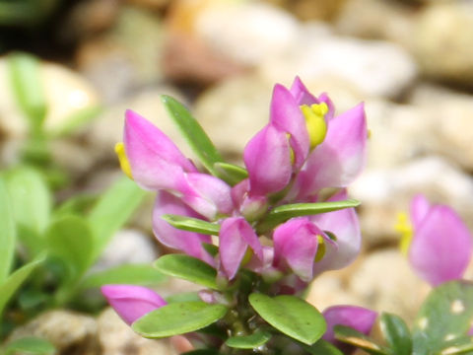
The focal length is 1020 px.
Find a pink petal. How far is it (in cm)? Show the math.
Position in the image: (337, 154)
Edge pixels: (308, 195), (364, 109)
Size in the image = sqrt((364 - 308)^2 + (195 - 109)^2) = 103 px
Actual size ≈ 1.1 cm
Depth = focal length * actual size / size in the image = 1020 * 1.1 / 103 = 10.9 cm
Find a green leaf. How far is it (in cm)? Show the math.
Position in the image: (302, 211)
Edge pixels: (257, 226), (359, 201)
Size in the image = sqrt((359 - 257)^2 + (226 - 201)^2) = 105 px
Actual size ≈ 1.1 cm
Depth = focal length * actual size / size in the image = 1020 * 1.1 / 105 = 10.7 cm
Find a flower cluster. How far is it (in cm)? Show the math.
Position in the image: (267, 186)
Edge pixels: (137, 182), (354, 178)
Size in the image = sqrt((354 - 137)^2 + (182 - 178)^2) = 217 px
Actual size ≈ 2.3 cm
Depth = focal length * actual size / size in the image = 1020 * 2.3 / 217 = 10.8 cm
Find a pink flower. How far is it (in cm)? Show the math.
Position in the image: (171, 169)
Edge pixels: (124, 131), (228, 213)
Size in the image = sqrt((228 - 124)^2 + (213 - 131)^2) = 132 px
Actual size ≈ 1.4 cm
Depth = focal length * actual size / size in the image = 1020 * 1.4 / 132 = 10.8 cm
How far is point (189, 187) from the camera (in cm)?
10.9
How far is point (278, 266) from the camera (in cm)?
11.0
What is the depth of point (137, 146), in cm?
10.7
